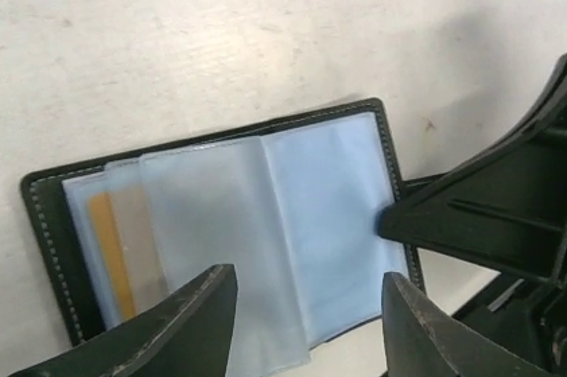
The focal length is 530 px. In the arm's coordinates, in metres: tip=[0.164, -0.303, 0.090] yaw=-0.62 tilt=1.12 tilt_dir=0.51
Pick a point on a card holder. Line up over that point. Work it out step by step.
Card holder: at (45, 194)
Going straight down, the gripper lands at: (186, 273)
Gap right in the image ~ -0.052 m
Gap up in the image ~ 0.027 m
Image right, in the arm's axes = (cos(yaw), sin(yaw)) = (cos(-0.62), sin(-0.62)) = (0.814, -0.581)
Image up, in the arm's axes = (-sin(yaw), cos(yaw)) = (0.581, 0.814)
Move = gap right * image right + gap up * image up = -0.052 * (0.814, -0.581) + 0.027 * (0.581, 0.814) = (-0.027, 0.052) m
Goal = tip + move = (0.164, -0.303) + (-0.027, 0.052) = (0.137, -0.251) m
Distance to move = sqrt((-0.027)**2 + 0.052**2) = 0.059 m
Lined up to begin with (within 0.02 m)? 0.059 >= 0.02, so no
